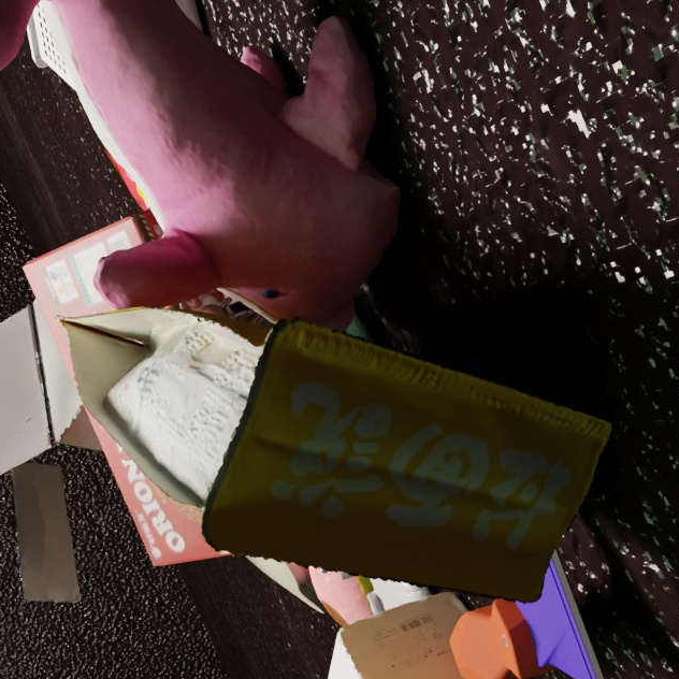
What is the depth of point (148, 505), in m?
0.650
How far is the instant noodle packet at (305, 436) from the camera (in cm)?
43.9
